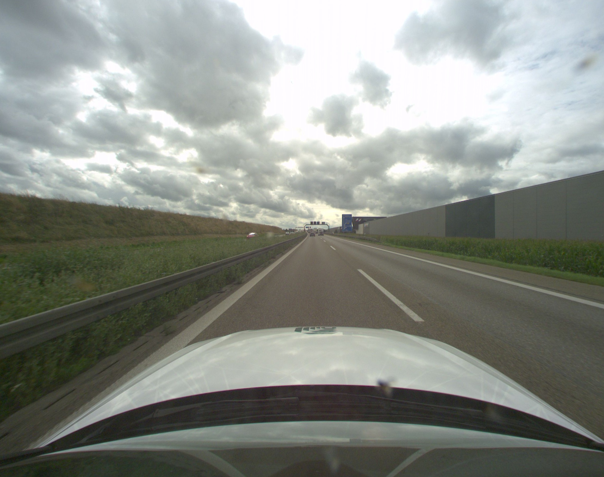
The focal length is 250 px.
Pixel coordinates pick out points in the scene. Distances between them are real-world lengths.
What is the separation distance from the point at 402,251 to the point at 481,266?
28.8 ft

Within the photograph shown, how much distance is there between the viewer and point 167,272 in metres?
5.43

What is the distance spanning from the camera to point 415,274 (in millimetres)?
8894

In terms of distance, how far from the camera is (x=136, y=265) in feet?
16.3

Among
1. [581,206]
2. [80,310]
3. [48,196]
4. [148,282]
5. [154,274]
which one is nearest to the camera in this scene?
[80,310]

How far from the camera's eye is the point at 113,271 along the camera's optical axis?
4.44m

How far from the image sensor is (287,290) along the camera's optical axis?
674 centimetres

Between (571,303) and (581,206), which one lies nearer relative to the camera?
(571,303)

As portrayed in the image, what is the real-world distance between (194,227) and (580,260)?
53.5 metres

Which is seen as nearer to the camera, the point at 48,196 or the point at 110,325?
the point at 110,325

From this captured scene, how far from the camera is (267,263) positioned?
40.0ft

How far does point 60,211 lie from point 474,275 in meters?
36.5

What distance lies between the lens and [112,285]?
3.98 m

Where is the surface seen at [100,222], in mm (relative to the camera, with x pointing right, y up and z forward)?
(-23439, 1909, 30704)

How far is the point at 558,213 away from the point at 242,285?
79.0m

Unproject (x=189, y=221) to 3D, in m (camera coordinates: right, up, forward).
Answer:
(-23.53, 3.59, 54.39)

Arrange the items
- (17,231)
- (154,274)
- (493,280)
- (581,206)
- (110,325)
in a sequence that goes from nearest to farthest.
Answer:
(110,325) < (154,274) < (493,280) < (17,231) < (581,206)

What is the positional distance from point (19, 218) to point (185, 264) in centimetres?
2681

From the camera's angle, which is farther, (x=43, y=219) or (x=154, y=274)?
(x=43, y=219)

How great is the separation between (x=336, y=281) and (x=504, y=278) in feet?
17.4

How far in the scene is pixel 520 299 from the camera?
5.41 metres

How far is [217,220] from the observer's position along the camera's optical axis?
76196mm

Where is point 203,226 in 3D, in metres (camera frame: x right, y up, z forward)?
(-21.89, 2.80, 57.86)
